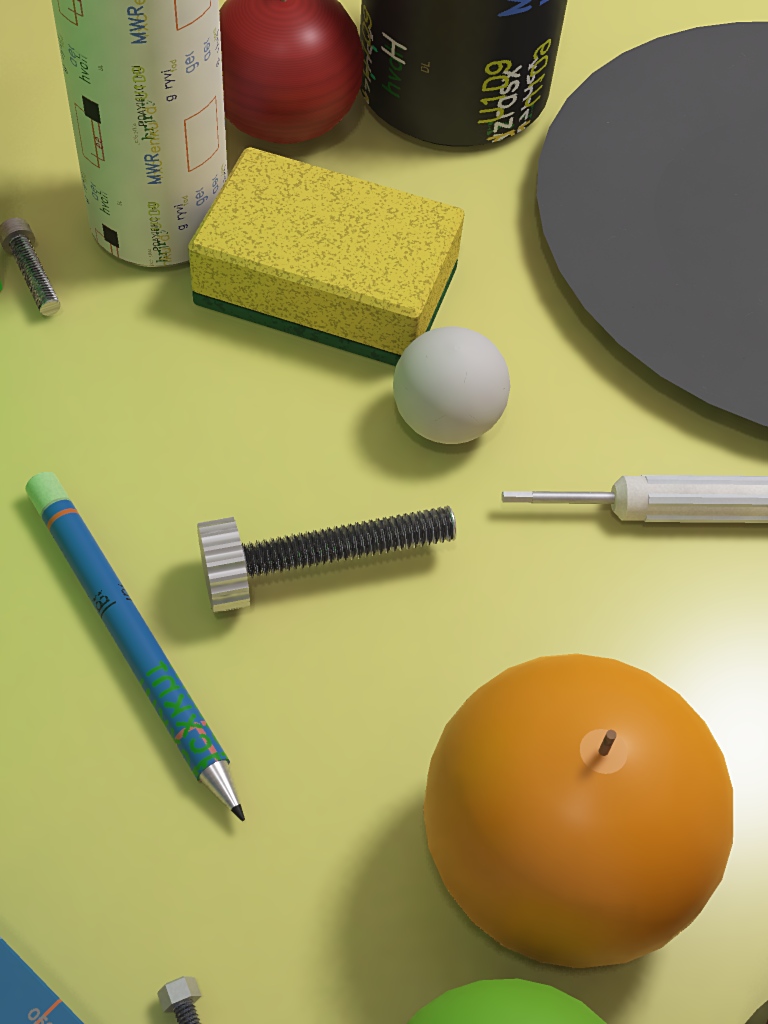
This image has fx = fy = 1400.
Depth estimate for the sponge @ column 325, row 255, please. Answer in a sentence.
In this image, the depth of the sponge @ column 325, row 255 is roughly 19.3 inches.

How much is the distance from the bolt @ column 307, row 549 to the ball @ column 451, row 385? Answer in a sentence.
In the real scene, the bolt @ column 307, row 549 and the ball @ column 451, row 385 are separated by 2.8 inches, point to point.

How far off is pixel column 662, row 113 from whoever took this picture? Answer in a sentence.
The picture puts pixel column 662, row 113 at a depth of 22.5 inches.

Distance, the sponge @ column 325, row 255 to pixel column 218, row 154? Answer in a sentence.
The estimated distance from pixel column 218, row 154 to the sponge @ column 325, row 255 is 2.1 inches.

